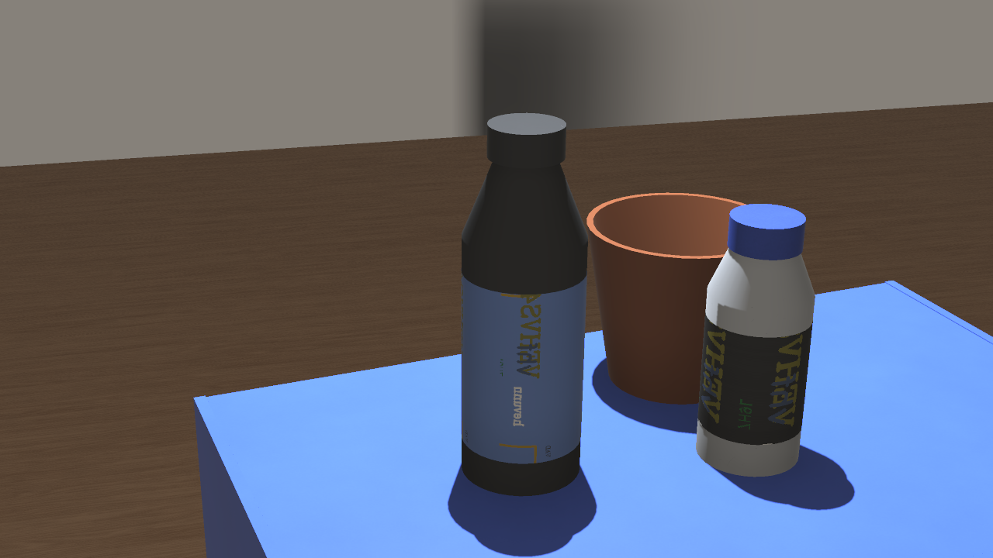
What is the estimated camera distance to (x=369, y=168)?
5219mm

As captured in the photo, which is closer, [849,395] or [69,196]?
[849,395]

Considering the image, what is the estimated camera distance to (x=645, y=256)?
23.55 inches

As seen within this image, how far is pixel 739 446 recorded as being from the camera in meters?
0.570

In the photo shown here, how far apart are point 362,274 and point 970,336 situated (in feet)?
11.802

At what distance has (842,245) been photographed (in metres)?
4.516

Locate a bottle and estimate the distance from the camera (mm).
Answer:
[523,314], 528 mm

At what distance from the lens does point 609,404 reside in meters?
0.633

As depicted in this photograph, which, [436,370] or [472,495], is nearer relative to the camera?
[472,495]

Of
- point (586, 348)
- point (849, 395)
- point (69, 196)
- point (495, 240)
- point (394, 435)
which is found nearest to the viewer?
point (495, 240)

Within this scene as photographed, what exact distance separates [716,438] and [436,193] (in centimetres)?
441.0

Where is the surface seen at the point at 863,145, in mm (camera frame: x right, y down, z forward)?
(1466, -535, 5558)

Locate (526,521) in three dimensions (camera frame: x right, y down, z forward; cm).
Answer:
(1.2, 9.4, 54.2)

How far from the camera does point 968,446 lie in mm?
600

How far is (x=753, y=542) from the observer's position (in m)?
0.529

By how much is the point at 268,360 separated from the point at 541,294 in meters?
3.222

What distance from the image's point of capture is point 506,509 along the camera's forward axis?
54.9cm

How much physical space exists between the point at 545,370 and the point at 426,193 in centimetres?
444.1
